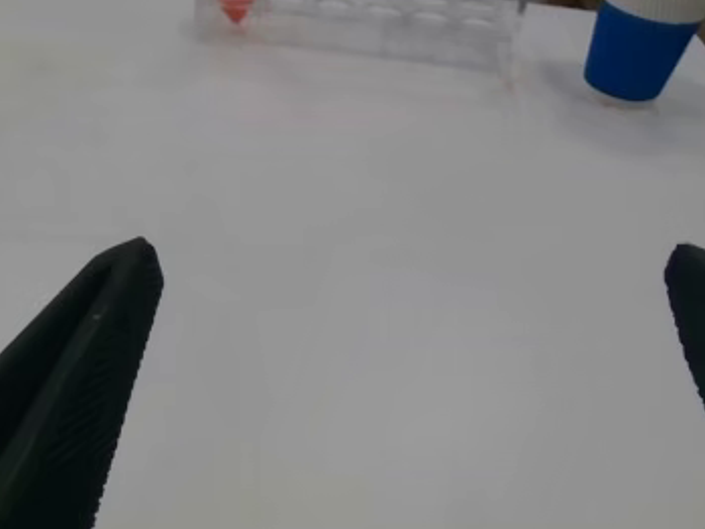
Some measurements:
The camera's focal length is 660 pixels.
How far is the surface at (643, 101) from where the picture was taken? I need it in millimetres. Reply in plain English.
By my estimate, the surface at (643, 101) is 500 millimetres from the camera.
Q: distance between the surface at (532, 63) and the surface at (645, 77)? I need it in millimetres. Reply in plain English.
The surface at (645, 77) lies at a distance from the surface at (532, 63) of about 94 millimetres.
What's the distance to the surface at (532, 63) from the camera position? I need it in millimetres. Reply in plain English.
Looking through the camera, the surface at (532, 63) is about 532 millimetres away.
